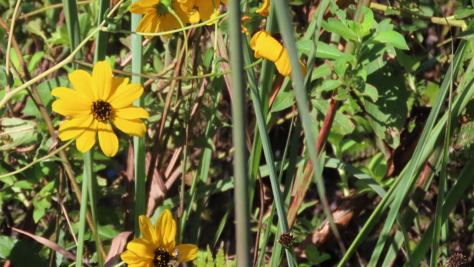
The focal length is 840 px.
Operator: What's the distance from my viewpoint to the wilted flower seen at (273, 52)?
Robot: Around 47.8 centimetres.
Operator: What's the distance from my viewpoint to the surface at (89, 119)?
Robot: Around 49.1 centimetres.
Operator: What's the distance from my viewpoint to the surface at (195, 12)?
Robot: Around 51.8 centimetres.
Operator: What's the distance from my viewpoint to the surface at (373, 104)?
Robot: Around 58.9 centimetres.
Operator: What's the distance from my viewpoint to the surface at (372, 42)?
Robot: Around 56.5 centimetres.
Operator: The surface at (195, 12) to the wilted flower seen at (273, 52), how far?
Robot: Around 6.3 centimetres.
